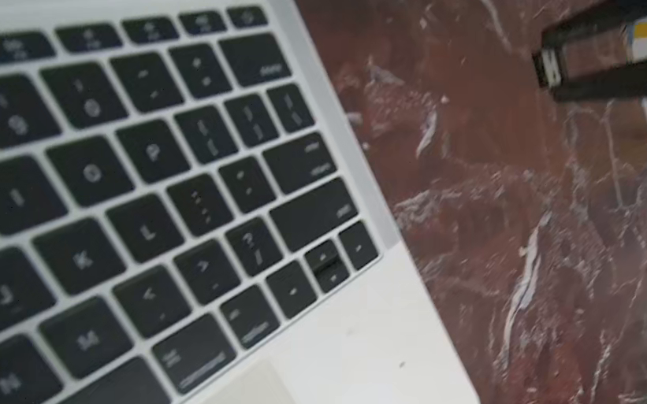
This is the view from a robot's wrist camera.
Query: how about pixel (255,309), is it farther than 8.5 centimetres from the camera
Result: Yep
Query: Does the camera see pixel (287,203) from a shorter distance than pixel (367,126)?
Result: Yep
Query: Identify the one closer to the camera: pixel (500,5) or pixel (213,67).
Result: Pixel (213,67)
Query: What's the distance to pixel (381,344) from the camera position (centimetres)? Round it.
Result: 22 centimetres
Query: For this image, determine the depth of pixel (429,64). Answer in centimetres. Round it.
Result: 31 centimetres
